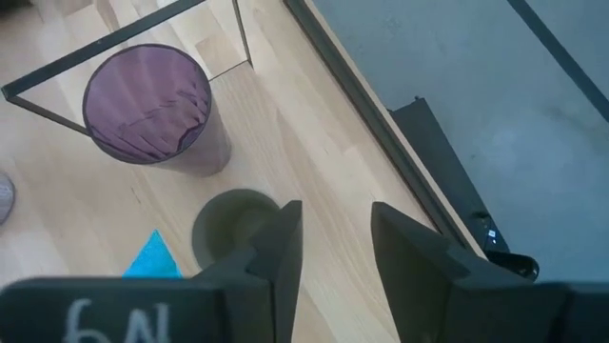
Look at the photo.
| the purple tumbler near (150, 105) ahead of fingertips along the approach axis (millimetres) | 183 |
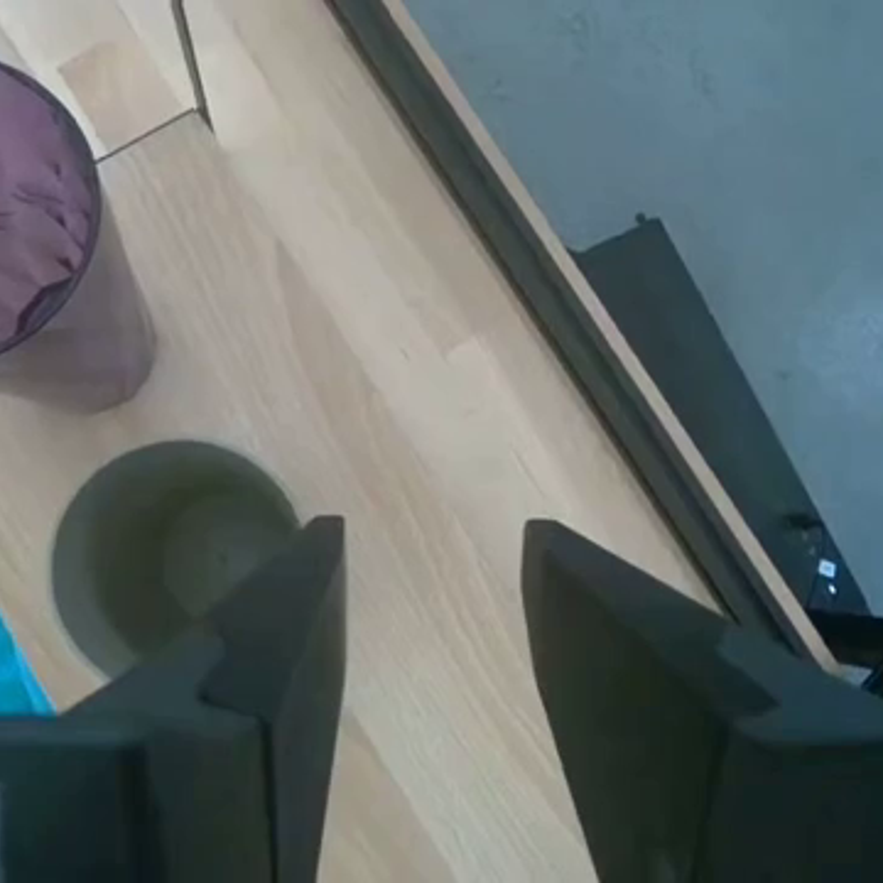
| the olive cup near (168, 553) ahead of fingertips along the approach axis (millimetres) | 218 |
